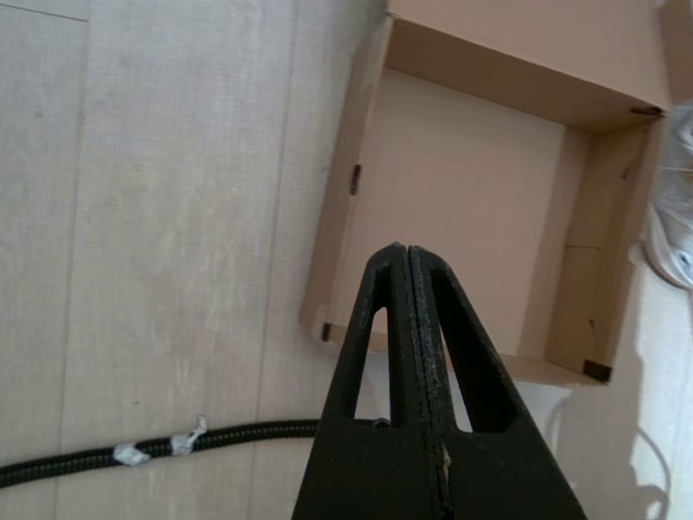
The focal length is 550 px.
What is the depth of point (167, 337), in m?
0.595
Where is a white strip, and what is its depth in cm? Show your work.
Pixel: (179, 440)
Opposite edges: (171, 452), (206, 425)
Apparent size = √((206 − 171)² + (452 − 425)²) = 44 px
True size ≈ 4.5 cm
Distance from the camera = focal length × true size / apparent size = 550 × 4.5 / 44 = 56.2 cm
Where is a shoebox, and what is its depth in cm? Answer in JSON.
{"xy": [521, 72], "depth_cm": 57.2}
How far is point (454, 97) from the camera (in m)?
0.646
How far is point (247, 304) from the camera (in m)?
0.615
